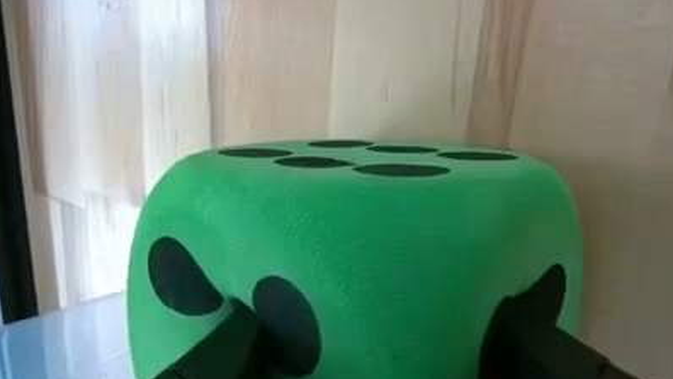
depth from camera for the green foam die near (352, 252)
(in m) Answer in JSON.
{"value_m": 0.076}
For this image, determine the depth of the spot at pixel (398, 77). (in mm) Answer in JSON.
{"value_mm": 141}
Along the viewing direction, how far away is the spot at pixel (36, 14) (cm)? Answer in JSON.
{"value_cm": 20.9}
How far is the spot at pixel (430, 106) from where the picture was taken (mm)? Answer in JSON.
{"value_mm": 138}
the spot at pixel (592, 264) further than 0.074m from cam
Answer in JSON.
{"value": true}
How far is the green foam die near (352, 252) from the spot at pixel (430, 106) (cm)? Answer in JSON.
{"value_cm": 7.2}
